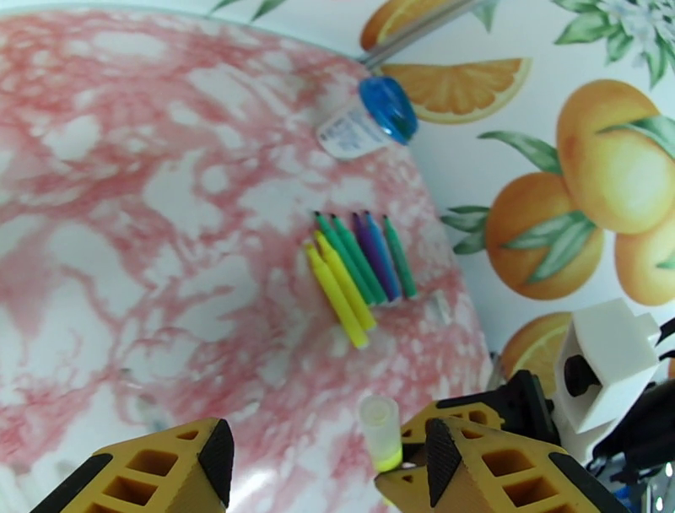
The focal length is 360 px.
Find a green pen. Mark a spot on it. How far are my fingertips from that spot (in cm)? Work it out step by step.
Where the fingertips would meet: pixel (339, 436), depth ≈ 9.0 cm
Green pen: pixel (399, 259), depth ≈ 48.5 cm
Forward = object depth - fingertip depth = 48.5 - 9.0 = 39.5 cm
Right of the fingertips ≈ 9.2 cm
Down from the fingertips ≈ -5.1 cm
Distance = √(forward² + right² + down²) = √(39.5² + 9.2² + (-5.1)²) = 40.9 cm
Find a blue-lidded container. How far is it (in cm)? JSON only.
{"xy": [378, 118], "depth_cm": 37.6}
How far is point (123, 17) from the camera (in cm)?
25.1
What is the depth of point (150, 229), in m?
0.241
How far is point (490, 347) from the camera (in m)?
0.750
